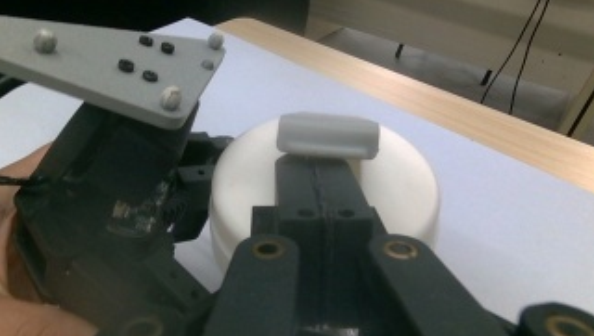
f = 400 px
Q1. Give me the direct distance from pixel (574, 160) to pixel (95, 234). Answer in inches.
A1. 15.9

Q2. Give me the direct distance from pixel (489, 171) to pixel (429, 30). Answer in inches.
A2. 49.0

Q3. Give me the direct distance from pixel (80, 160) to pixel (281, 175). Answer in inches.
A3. 2.5

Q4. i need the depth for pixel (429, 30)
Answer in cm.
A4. 143.0

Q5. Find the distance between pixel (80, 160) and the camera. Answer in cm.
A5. 11.7

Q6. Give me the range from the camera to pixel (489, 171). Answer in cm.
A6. 32.8

